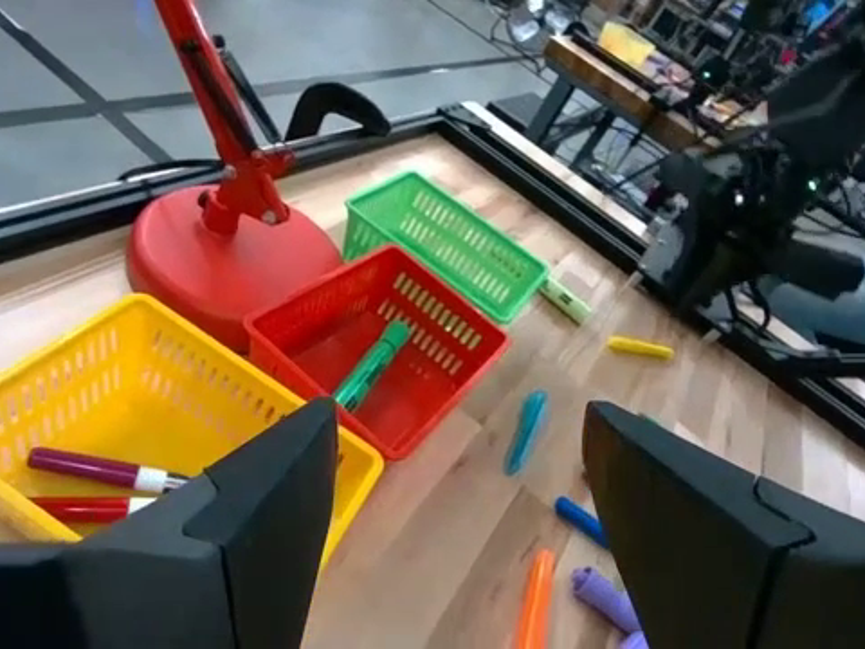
From the camera, which is not to the right of the other, the green marker near [381, 354] or the purple marker near [145, 478]?

the purple marker

To push the yellow bin near [136, 393] off the farther of the photo's left and right edges, which side of it do I poke, left or right?

left

For the purple marker near [145, 478] to be kept by the crop, which half of the frame should be trimmed off, left or right?

right

